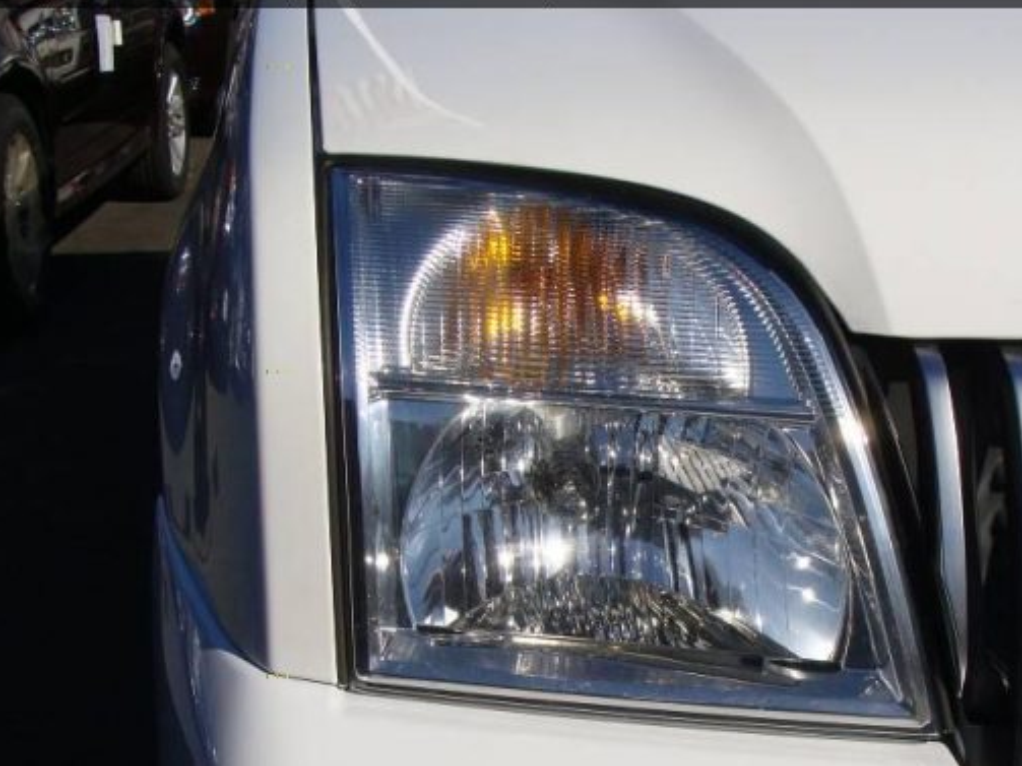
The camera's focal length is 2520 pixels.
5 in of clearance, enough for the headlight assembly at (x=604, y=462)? no
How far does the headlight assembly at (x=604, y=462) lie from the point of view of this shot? About 138.2 cm from the camera.
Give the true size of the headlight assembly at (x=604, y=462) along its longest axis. Looks like 42.6 cm.
